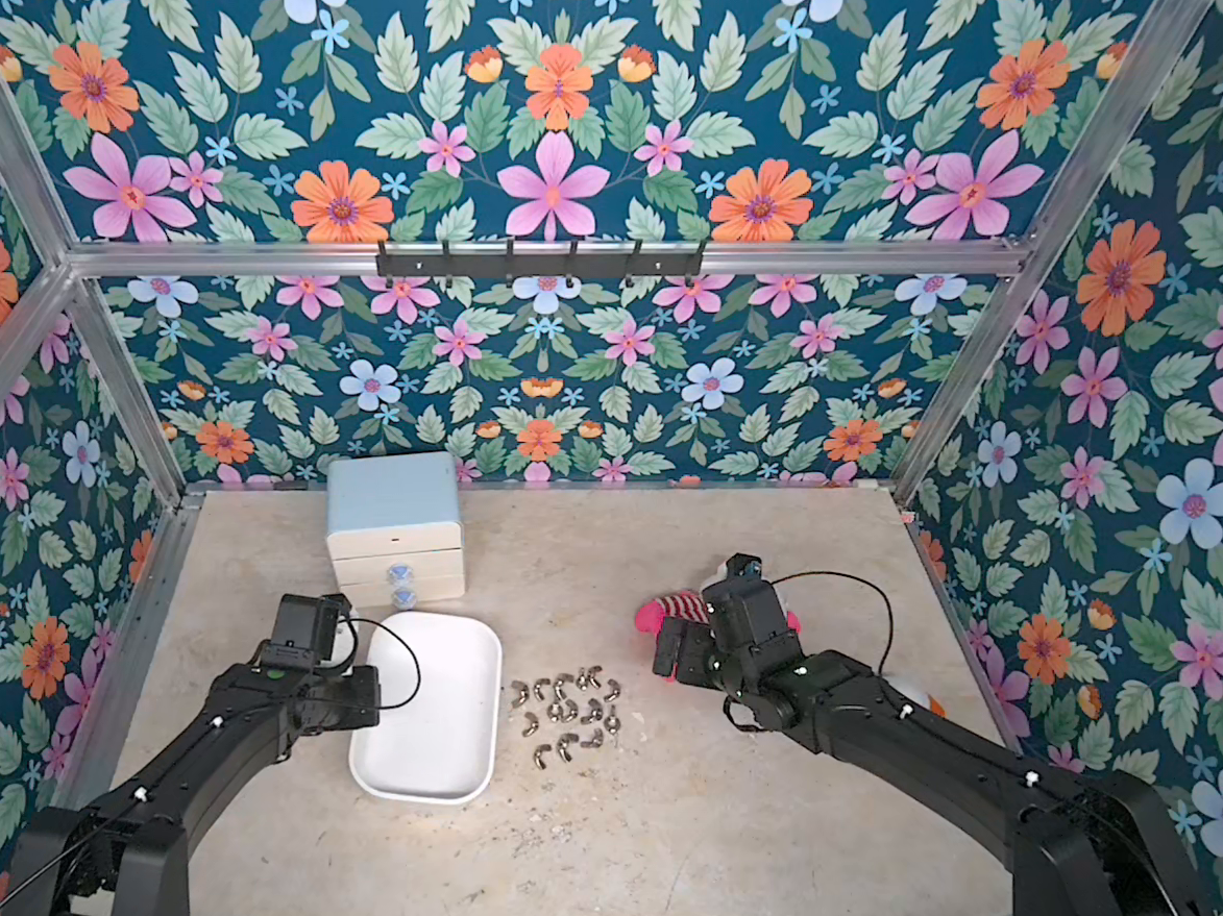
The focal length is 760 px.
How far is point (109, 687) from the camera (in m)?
1.062
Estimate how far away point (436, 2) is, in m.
0.750
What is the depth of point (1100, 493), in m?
0.870
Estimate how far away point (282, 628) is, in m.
0.716
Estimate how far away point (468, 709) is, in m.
0.980
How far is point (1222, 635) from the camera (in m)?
0.731
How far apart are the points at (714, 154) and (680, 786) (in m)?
0.735
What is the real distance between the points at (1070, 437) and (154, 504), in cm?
128.0
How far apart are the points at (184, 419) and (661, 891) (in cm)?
93.3
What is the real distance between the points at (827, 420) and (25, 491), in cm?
110.8
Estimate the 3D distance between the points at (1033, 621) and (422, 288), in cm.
90.2
